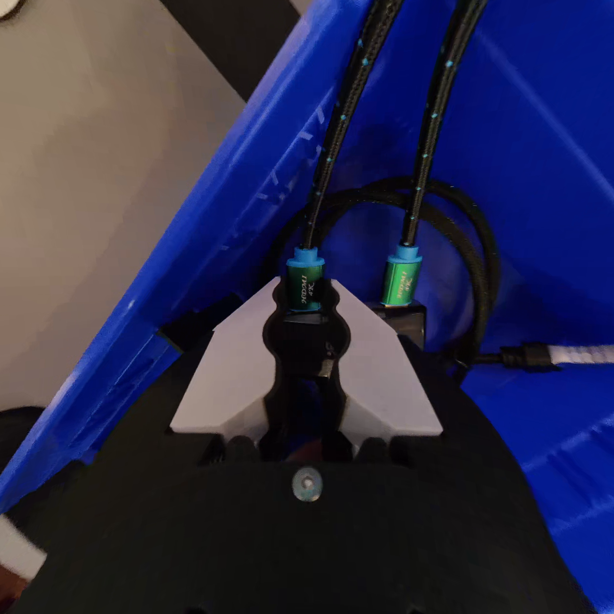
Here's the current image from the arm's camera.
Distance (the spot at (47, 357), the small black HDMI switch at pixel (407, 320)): 11.1 inches
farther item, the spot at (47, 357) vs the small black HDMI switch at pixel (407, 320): the spot at (47, 357)
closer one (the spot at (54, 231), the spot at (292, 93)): the spot at (292, 93)
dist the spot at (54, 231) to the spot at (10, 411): 6.9 inches
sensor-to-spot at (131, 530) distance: 1.7 inches
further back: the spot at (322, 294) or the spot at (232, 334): the spot at (322, 294)
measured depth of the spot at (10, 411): 9.0 inches
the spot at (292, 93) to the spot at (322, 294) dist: 3.3 inches
